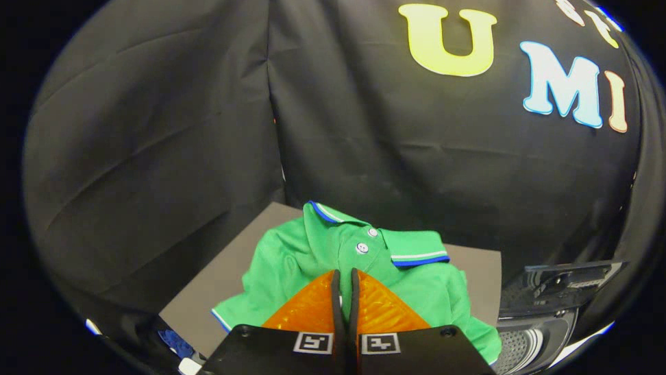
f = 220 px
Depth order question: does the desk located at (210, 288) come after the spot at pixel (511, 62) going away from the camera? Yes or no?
no

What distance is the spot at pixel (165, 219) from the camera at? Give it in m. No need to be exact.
0.57

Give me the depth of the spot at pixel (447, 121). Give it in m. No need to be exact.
0.63

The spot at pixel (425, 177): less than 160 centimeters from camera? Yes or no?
yes

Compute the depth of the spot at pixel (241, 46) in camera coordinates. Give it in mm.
558

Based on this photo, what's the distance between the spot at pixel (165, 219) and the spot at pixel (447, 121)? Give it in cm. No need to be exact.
98

